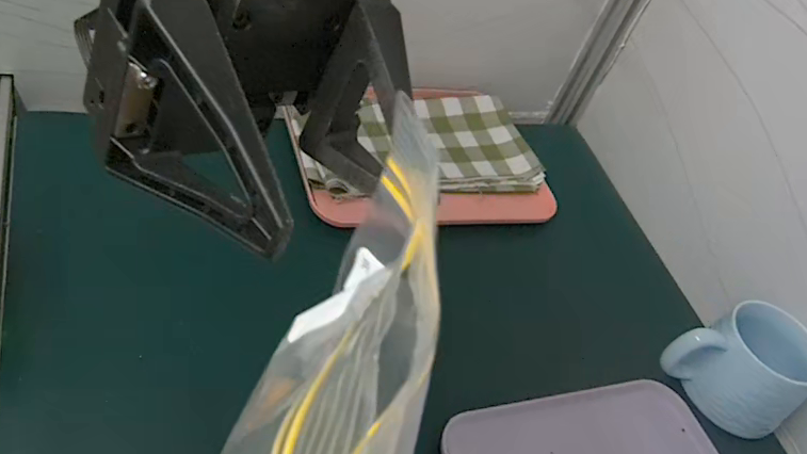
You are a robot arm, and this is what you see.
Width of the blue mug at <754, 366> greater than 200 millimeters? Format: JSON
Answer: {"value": false}
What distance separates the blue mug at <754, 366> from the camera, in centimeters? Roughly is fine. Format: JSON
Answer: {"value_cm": 67}
